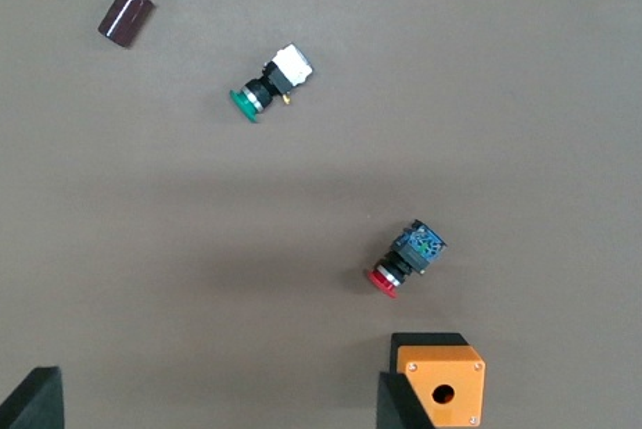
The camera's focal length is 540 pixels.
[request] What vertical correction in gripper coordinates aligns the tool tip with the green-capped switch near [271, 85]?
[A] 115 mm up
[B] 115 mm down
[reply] A
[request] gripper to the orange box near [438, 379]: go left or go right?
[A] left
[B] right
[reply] B
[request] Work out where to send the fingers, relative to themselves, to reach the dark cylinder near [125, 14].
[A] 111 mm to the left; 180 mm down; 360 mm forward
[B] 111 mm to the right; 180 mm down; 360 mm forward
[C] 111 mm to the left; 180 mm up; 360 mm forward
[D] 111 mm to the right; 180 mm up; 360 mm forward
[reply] C
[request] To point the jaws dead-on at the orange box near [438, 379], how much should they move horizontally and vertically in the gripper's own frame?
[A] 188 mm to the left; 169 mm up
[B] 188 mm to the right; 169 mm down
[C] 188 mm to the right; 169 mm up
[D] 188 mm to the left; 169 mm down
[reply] B
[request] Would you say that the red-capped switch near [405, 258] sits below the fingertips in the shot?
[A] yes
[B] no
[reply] B
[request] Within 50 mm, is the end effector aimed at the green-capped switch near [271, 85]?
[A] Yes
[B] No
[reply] B
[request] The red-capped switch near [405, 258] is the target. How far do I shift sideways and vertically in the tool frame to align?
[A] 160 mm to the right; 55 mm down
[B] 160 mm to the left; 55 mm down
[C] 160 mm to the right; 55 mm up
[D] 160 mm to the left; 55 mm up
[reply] A
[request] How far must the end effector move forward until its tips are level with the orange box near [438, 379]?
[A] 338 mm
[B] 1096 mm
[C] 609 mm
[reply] A
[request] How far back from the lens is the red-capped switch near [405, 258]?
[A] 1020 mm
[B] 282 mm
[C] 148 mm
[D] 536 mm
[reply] D
